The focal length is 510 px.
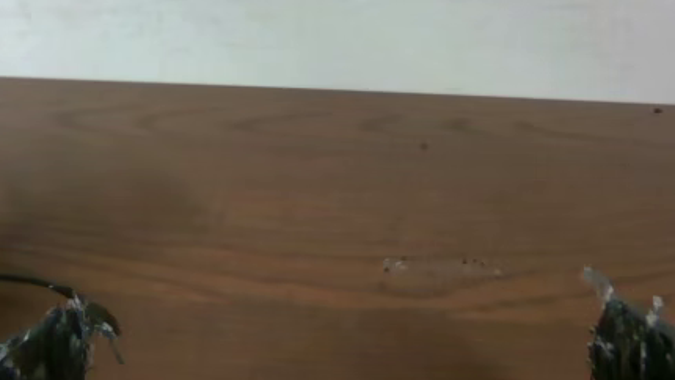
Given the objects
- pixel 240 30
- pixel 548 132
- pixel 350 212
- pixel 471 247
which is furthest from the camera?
pixel 240 30

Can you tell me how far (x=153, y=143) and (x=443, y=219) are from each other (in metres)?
0.281

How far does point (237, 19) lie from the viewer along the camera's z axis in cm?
55.7

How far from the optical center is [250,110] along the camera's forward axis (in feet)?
1.796

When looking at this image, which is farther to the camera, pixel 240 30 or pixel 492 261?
pixel 240 30

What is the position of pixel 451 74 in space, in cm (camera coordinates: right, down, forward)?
(13.0, -13.2, 58.0)

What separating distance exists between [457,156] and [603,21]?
237 millimetres

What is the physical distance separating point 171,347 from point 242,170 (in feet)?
0.624

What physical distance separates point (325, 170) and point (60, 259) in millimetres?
218

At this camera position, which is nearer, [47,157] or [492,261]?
[492,261]

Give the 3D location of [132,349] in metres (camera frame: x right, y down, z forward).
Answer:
(-0.116, 0.090, 0.289)

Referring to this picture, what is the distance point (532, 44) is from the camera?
0.557 m

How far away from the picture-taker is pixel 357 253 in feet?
1.183

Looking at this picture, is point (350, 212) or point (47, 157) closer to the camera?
point (350, 212)

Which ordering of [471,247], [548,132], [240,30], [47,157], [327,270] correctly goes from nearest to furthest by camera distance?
[327,270] < [471,247] < [47,157] < [548,132] < [240,30]

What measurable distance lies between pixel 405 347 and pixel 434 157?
0.222 m

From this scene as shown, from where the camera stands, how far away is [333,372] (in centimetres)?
28.0

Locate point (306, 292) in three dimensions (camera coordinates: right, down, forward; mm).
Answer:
(-20, 66, 329)

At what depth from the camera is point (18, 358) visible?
0.081m

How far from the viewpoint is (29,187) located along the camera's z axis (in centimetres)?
41.6

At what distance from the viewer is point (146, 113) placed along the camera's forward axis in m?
0.534

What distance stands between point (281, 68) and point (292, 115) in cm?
7.9

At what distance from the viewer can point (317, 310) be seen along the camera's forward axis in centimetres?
31.7
